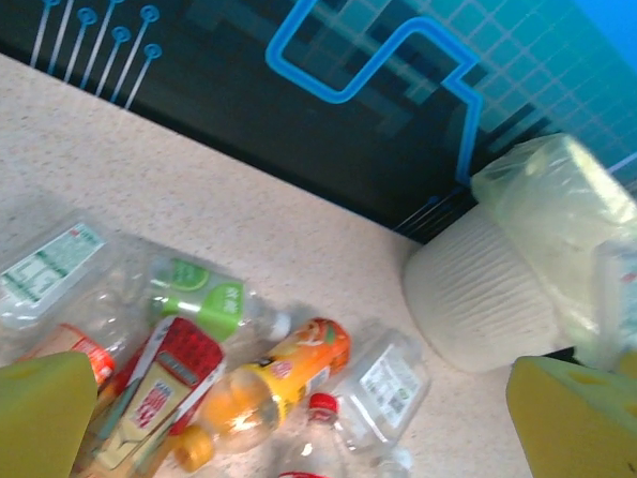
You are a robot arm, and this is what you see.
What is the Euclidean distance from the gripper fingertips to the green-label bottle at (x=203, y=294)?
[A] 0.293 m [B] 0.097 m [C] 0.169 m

[A]

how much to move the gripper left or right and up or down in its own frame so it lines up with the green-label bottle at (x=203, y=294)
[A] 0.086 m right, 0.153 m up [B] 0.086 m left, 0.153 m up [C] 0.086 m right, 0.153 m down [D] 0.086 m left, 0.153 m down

[D]

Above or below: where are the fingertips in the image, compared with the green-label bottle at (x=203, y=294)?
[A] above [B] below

[B]

